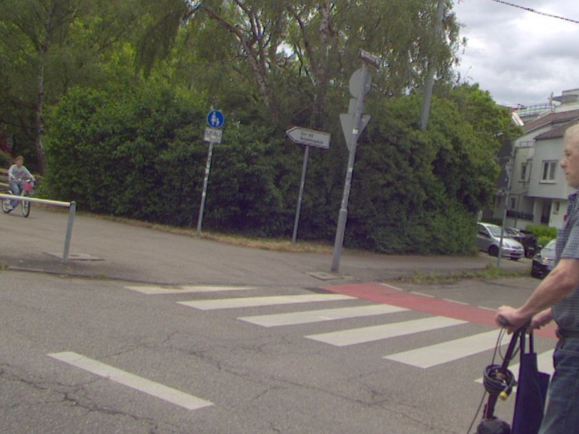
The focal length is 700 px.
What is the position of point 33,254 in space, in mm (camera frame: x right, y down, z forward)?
(-3841, 538, 10766)

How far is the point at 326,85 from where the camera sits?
1940 cm

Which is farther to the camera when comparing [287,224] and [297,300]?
[287,224]

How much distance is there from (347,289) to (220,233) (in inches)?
257

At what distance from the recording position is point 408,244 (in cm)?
2193

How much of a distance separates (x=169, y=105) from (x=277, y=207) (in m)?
4.38

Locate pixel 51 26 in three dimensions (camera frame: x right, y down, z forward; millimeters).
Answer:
(-10225, -7886, 30397)

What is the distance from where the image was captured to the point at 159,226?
730 inches

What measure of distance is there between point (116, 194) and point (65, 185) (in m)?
2.01

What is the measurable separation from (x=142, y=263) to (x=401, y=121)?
14.4 m

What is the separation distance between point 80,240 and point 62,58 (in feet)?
52.4

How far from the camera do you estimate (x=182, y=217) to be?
62.9 feet

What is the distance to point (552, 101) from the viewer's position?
69.0 meters

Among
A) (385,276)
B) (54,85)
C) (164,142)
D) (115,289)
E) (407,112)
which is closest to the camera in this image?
(115,289)

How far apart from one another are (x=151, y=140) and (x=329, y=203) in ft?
17.6

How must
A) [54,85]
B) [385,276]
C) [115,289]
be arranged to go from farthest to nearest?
[54,85]
[385,276]
[115,289]

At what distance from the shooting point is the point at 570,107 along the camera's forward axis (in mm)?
63883

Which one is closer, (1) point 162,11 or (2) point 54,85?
(1) point 162,11

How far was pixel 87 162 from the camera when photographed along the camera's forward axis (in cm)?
2034

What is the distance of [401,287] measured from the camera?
14594 millimetres

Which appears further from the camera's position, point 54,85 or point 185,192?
point 54,85

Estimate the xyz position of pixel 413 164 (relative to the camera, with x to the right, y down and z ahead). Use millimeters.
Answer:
(3922, -1575, 22019)

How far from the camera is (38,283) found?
29.8 ft
